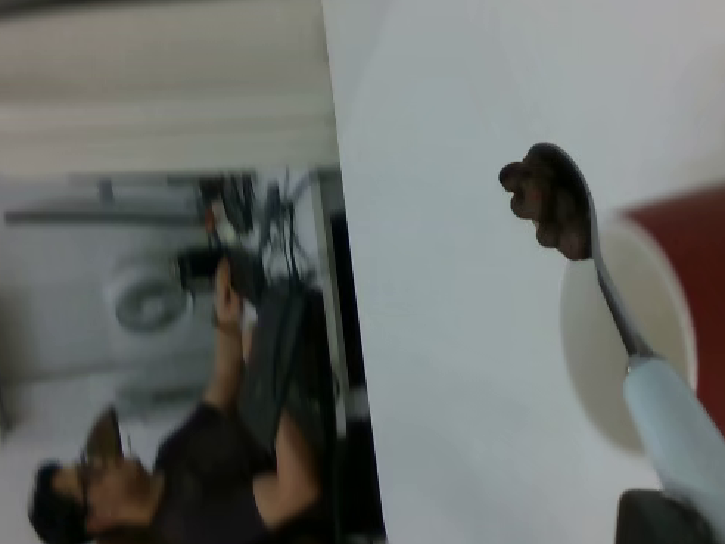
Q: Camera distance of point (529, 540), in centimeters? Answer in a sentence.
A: From the lens, point (529, 540) is about 58.3 cm away.
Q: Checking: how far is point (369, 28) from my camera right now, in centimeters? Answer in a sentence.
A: The z-distance from the camera to point (369, 28) is 75.9 cm.
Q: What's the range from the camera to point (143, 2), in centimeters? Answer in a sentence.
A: Along the camera's viewing axis, point (143, 2) is 85.0 cm out.
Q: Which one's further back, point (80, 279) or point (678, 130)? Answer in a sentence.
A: For point (80, 279) versus point (678, 130), the deeper object is point (80, 279).
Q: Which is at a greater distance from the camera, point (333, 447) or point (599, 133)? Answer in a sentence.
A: Comparing point (599, 133) and point (333, 447), the more distant object is point (333, 447).
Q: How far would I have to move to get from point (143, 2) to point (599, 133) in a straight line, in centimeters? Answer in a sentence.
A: From point (143, 2) to point (599, 133) it is 54.9 cm.
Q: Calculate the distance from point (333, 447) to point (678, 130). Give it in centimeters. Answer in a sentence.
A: The direct distance between point (333, 447) and point (678, 130) works out to 111.8 cm.
